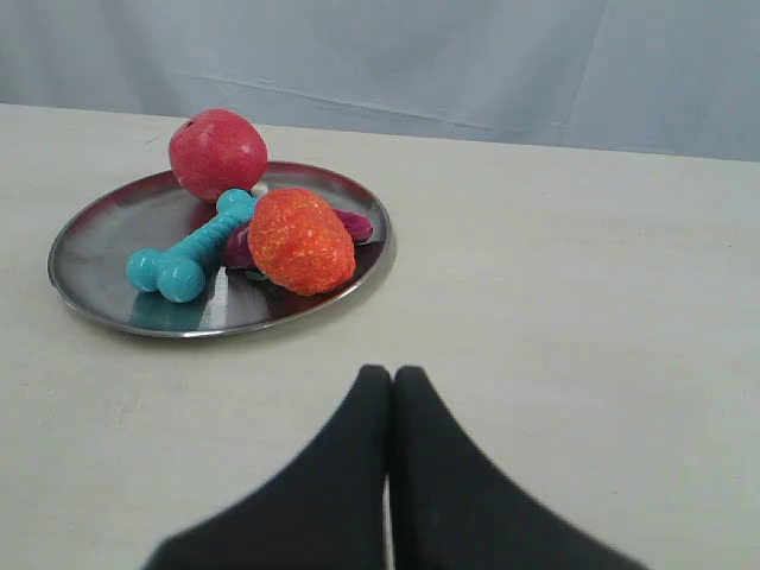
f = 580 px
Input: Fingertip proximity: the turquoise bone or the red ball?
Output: The turquoise bone
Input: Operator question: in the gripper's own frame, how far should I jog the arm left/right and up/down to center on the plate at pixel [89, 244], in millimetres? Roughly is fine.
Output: Left: 229 millimeters, down: 79 millimeters
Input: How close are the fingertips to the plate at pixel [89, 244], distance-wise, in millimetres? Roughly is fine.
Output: About 424 millimeters
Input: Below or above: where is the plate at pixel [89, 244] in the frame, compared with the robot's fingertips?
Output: Above
